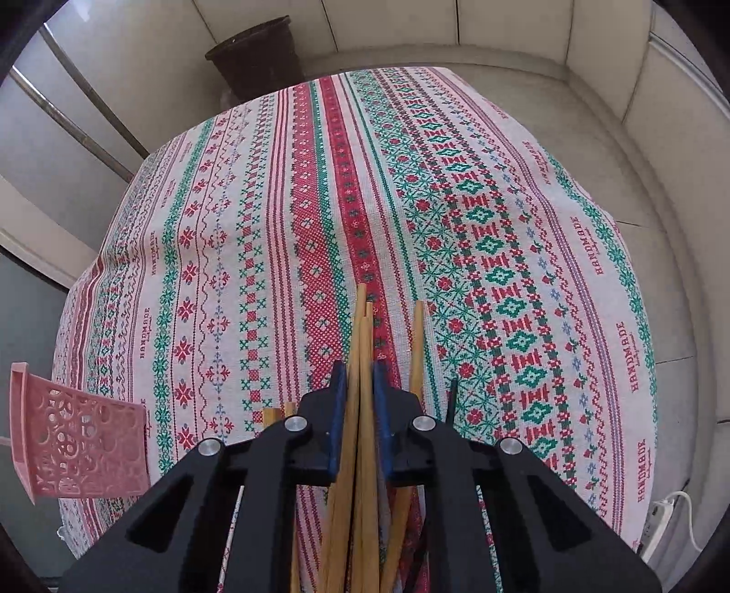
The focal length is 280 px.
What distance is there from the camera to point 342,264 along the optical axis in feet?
0.485

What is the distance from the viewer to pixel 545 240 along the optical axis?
0.132 meters

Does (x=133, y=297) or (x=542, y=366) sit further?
(x=133, y=297)

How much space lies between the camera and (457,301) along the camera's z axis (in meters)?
0.132

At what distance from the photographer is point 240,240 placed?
0.165m

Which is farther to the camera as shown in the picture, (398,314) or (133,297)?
(133,297)

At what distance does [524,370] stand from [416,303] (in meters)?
0.062

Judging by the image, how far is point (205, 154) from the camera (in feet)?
0.727

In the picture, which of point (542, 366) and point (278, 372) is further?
point (278, 372)

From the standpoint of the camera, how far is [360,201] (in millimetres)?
151

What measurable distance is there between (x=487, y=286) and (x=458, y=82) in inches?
8.83

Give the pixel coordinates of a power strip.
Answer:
(659, 516)

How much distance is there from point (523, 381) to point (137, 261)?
0.307 meters

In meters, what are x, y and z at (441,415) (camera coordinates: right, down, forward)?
(0.036, 0.051, 0.115)

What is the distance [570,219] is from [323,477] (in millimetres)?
185

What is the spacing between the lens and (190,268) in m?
0.177

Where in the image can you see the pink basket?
(78,438)

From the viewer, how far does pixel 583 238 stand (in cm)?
12.9

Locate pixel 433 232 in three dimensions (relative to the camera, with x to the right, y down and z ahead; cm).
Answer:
(3.8, -3.6, 14.1)
